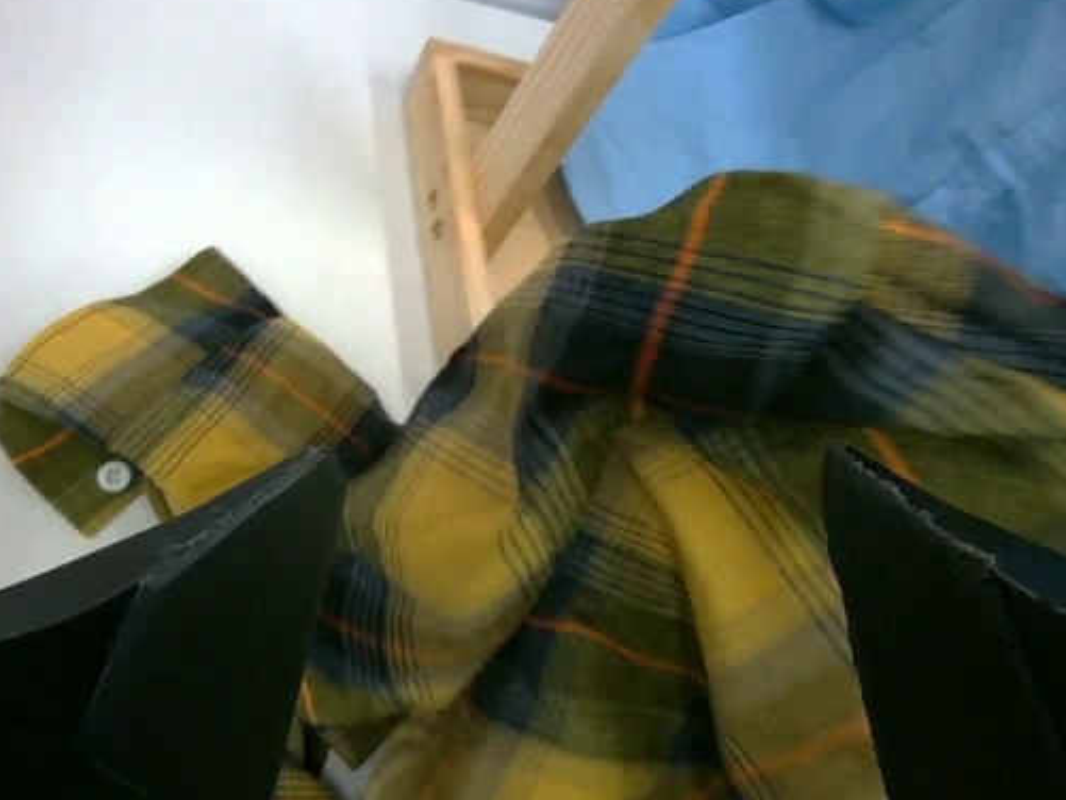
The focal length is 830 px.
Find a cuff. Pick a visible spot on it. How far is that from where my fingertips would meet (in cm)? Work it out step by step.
Where the fingertips would meet: pixel (571, 468), depth ≈ 14.9 cm
Cuff: pixel (152, 403), depth ≈ 32.6 cm
Forward = object depth - fingertip depth = 32.6 - 14.9 = 17.7 cm
Right of the fingertips ≈ -16.4 cm
Down from the fingertips ≈ -0.2 cm
Distance = √(forward² + right² + down²) = √(17.7² + (-16.4)² + (-0.2)²) = 24.1 cm
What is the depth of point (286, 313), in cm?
42.7
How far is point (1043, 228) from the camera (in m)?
0.55
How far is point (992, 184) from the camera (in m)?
0.56
